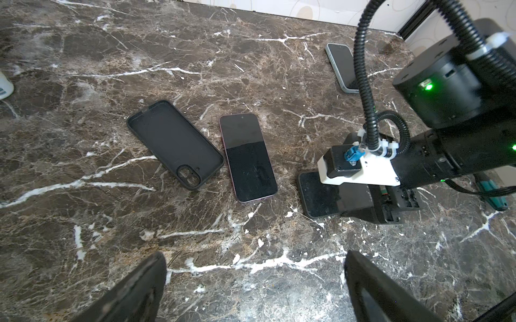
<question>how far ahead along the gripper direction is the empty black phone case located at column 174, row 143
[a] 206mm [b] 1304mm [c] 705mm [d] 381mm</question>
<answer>[a]</answer>
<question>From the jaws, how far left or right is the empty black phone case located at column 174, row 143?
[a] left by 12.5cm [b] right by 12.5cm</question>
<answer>[a]</answer>
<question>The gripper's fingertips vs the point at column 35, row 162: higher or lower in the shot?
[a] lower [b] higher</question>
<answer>[a]</answer>
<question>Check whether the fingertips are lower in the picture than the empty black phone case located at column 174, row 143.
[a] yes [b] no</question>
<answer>[a]</answer>
